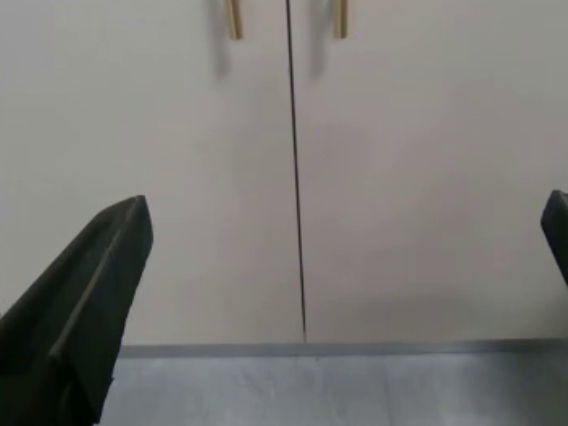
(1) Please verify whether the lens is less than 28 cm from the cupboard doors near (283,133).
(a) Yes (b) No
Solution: b
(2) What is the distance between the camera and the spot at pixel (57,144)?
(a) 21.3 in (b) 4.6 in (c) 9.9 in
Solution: a
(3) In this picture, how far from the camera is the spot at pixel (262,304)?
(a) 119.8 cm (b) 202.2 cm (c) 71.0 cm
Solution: c
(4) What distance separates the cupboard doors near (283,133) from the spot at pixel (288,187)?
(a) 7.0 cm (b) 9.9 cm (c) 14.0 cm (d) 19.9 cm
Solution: a
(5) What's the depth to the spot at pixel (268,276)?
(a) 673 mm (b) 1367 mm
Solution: a
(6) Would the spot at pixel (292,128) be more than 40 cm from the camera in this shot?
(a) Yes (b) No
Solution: a
